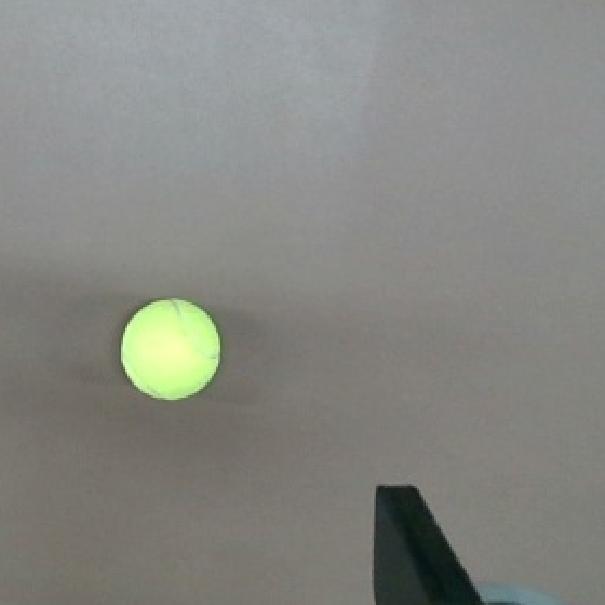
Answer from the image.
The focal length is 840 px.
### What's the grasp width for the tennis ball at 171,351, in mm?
About 67 mm

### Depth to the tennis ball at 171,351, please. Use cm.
About 54.1 cm

